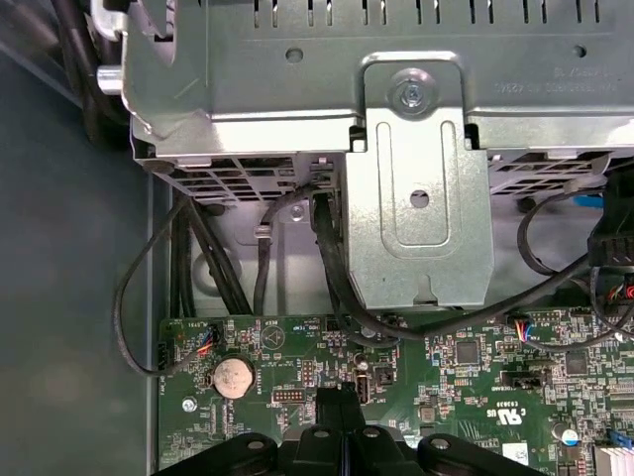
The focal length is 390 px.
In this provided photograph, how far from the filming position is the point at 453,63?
0.136 m

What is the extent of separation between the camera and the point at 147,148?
0.138 metres

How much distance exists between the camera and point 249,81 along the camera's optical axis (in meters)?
0.135

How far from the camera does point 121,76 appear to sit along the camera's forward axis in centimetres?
7.2

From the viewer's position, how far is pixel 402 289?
0.128 metres

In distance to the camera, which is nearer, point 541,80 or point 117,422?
point 541,80

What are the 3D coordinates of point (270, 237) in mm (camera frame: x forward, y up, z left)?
(225, 3, 25)

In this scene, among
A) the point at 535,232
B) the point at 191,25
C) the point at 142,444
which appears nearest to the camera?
the point at 191,25

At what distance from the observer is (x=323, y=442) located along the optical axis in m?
0.101

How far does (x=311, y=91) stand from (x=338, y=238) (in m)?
0.052

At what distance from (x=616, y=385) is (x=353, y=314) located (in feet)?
0.537

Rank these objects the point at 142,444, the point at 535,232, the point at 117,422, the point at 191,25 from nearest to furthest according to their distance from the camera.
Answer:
the point at 191,25, the point at 117,422, the point at 142,444, the point at 535,232

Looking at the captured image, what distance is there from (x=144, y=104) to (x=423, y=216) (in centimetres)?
8.9

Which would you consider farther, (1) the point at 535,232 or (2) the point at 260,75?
(1) the point at 535,232

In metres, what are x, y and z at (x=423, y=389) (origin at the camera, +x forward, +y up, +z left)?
(0.205, -0.077, -0.057)

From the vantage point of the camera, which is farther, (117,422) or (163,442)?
(163,442)

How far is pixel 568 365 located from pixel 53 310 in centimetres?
23.8

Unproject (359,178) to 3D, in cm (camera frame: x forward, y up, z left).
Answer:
(13.2, 2.1, -1.5)

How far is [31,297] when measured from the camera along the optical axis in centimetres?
12.0

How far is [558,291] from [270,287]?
0.163m

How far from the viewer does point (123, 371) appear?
174mm

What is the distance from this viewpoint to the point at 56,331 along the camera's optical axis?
131 mm

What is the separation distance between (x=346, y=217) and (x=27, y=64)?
0.368 ft
